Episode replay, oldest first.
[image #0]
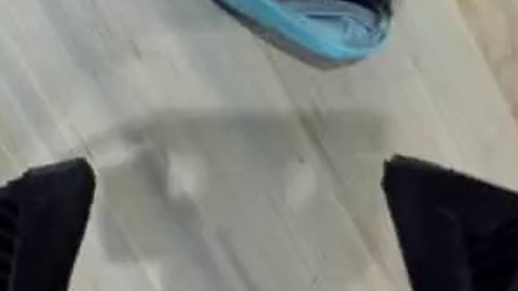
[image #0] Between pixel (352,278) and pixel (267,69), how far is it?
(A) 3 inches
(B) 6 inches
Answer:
B
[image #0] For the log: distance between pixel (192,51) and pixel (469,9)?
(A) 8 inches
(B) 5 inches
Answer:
A
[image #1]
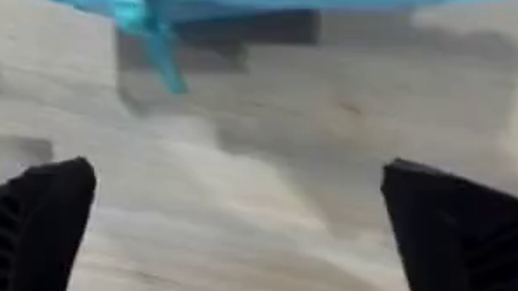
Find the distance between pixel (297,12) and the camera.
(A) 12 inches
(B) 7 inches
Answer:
A
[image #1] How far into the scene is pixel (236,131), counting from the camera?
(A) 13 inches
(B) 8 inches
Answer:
A
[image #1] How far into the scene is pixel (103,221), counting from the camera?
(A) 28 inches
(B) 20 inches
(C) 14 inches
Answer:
C
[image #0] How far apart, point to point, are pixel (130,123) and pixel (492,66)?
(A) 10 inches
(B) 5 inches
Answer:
A
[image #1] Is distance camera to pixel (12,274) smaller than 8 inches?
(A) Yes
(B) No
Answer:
A
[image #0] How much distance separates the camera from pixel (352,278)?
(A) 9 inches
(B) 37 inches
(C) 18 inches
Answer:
C
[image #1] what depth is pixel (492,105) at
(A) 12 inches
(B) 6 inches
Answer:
A
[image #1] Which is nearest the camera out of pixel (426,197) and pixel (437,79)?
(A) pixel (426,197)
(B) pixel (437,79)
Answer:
A
